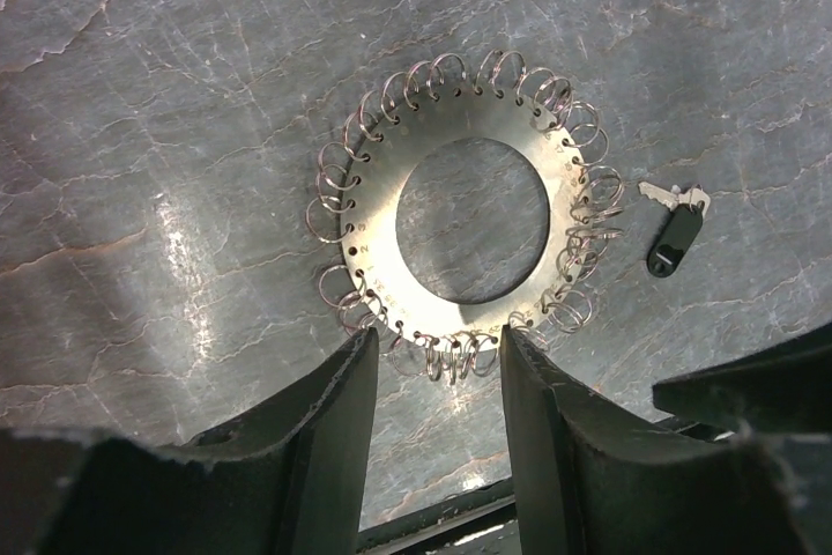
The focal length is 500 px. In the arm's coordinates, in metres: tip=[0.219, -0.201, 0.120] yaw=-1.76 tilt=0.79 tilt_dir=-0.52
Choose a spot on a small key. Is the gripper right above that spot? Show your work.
Small key: at (686, 202)
Spot straight below the gripper: (372, 286)
Offset right in the image ≈ 0.192 m
Offset up in the image ≈ 0.042 m
Image right, in the arm's axes = (cos(yaw), sin(yaw)) = (cos(-1.76), sin(-1.76)) = (-0.188, -0.982)
Image up, in the arm's axes = (-sin(yaw), cos(yaw)) = (0.982, -0.188)
Move = offset right × image right + offset up × image up = 0.192 × (-0.188, -0.982) + 0.042 × (0.982, -0.188) = (0.005, -0.196) m
New position = tip + move = (0.219, -0.201) + (0.005, -0.196) = (0.224, -0.397) m
Distance to move = √(0.005² + (-0.196)²) = 0.196 m
Lined up (within 0.02 m)? 0.196 ≥ 0.02, so no
